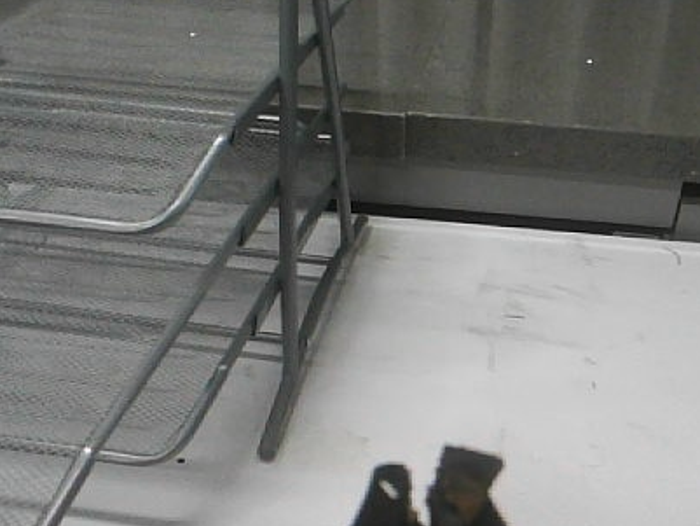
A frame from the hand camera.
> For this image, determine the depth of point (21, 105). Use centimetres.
51.9 cm
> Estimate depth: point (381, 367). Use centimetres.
55.5 cm
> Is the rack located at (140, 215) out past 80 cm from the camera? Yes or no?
No
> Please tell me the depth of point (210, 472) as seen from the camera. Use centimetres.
47.8 cm
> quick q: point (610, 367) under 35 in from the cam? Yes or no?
Yes
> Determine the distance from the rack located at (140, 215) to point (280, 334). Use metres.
0.187 m
